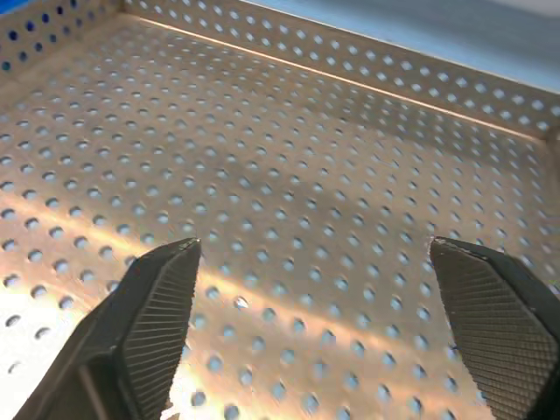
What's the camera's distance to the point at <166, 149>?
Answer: 0.265 metres.
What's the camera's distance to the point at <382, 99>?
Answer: 0.337 metres.
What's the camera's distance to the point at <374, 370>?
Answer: 0.192 metres.
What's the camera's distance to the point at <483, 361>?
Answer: 0.075 metres.
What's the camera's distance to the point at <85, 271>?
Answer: 0.201 metres.
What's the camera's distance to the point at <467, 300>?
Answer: 0.083 metres.
